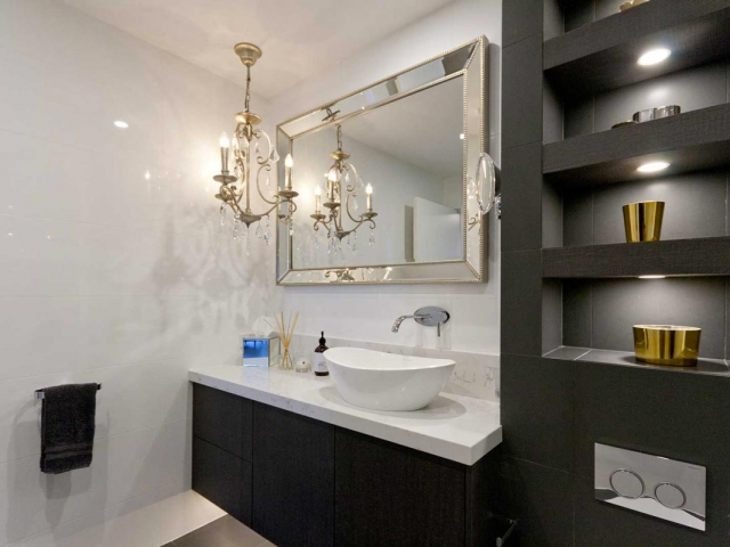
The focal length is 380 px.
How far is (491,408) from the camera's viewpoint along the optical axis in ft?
4.56

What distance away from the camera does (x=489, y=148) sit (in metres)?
1.51

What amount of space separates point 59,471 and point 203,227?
1229mm

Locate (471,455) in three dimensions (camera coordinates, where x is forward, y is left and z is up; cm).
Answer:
(104, -29, -50)

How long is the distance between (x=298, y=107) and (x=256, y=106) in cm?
31

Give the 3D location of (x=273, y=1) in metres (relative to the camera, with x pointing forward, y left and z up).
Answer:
(1.61, 0.39, 1.14)

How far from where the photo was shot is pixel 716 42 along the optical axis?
40.0 inches

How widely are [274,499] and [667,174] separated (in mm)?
1818

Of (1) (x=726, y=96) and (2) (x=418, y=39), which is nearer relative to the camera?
(1) (x=726, y=96)

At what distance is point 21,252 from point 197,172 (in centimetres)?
86

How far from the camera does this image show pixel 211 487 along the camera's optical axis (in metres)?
1.88

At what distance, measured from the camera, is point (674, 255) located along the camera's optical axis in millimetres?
959

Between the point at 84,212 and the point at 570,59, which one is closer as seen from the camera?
the point at 570,59

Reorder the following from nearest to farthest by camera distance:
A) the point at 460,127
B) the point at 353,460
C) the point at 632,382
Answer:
the point at 632,382, the point at 353,460, the point at 460,127

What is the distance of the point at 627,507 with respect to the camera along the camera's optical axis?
1.01 metres

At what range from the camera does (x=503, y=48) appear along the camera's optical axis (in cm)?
128

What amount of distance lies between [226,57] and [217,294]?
1.26 metres

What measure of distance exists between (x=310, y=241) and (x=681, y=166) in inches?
63.5

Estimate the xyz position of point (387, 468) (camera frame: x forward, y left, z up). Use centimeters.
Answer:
(122, -7, -62)

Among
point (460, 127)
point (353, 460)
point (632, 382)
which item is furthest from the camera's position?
point (460, 127)

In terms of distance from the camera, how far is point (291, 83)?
2.25 m

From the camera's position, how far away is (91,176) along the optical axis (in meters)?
1.69

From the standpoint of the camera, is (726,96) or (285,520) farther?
(285,520)
